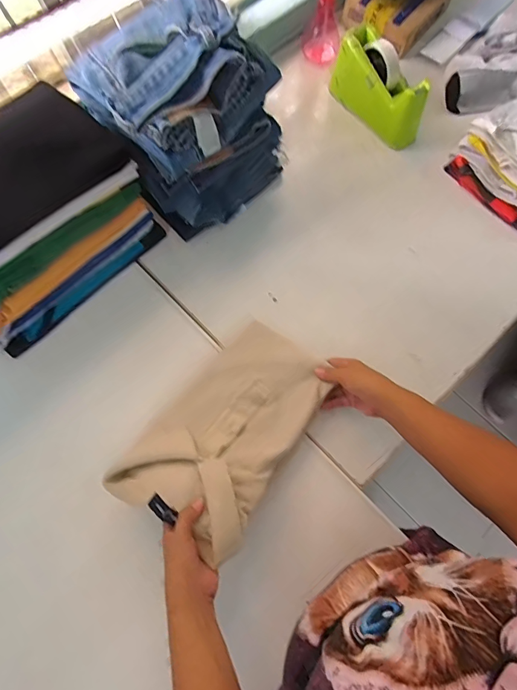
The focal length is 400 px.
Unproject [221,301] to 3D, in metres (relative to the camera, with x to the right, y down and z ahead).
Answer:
(-0.060, -0.072, 0.667)

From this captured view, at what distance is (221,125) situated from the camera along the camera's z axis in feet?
1.96

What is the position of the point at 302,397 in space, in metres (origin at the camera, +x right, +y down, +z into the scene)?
(0.063, 0.074, 0.573)

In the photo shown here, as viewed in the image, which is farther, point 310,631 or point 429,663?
point 310,631

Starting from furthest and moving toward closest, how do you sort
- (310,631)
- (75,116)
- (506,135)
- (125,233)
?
(506,135) → (125,233) → (75,116) → (310,631)

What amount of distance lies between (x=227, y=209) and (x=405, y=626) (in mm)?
596

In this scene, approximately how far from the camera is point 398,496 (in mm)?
1221

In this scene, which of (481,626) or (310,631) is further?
(310,631)

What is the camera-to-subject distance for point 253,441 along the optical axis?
21.60 inches

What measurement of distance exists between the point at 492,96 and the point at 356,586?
0.95 meters

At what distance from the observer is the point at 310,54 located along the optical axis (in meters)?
0.86

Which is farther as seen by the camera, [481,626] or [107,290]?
[107,290]

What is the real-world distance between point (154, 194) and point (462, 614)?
62.8 cm

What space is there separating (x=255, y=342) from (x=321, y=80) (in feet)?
2.10

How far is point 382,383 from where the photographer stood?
507mm

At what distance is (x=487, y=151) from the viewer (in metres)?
0.74

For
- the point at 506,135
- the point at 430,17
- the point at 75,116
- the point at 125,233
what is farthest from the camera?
the point at 430,17

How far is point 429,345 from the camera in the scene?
670mm

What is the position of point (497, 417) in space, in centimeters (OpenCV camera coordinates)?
(76.8, 23.4, 129.6)

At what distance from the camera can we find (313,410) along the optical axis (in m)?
0.58

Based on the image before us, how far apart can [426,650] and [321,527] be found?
1.037 feet

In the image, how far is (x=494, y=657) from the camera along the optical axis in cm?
23.2

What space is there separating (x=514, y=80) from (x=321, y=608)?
1036 mm
